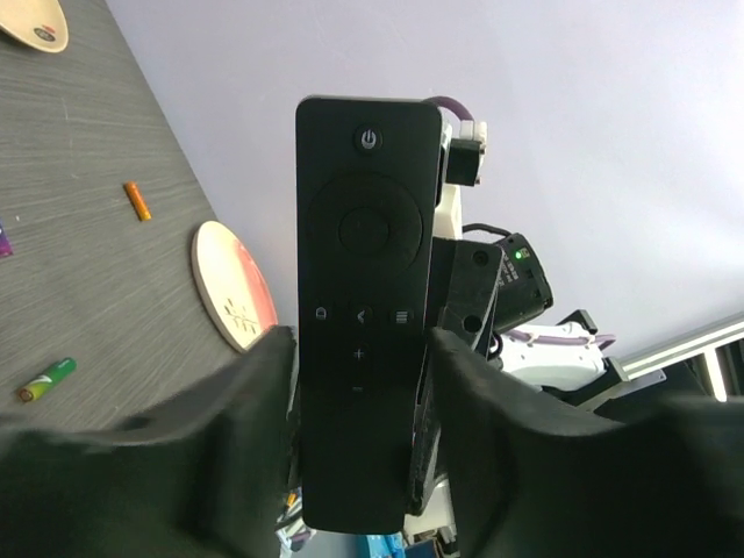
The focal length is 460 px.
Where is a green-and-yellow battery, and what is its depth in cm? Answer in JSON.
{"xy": [65, 366], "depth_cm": 30.7}
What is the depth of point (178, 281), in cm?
51.2
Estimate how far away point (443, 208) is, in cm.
23.5
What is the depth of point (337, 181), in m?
0.12
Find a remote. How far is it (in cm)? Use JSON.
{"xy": [367, 151], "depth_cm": 11.9}
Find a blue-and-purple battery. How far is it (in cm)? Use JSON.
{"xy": [6, 250], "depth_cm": 30.0}
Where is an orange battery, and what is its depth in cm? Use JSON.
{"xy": [130, 186], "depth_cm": 48.5}
